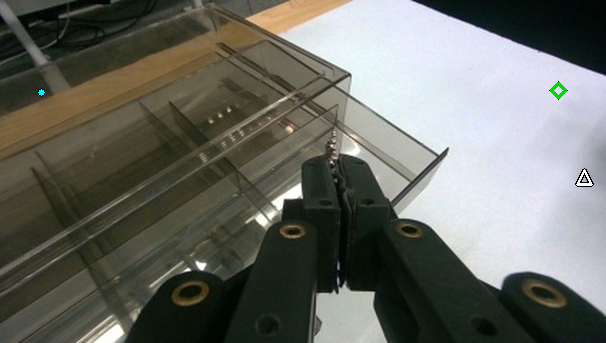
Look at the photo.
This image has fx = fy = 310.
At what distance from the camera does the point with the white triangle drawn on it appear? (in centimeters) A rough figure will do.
27

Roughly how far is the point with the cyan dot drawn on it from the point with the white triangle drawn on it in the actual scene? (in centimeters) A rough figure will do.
41

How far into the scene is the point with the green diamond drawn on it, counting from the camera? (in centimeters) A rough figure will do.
34

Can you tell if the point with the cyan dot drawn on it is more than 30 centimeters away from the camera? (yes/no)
no

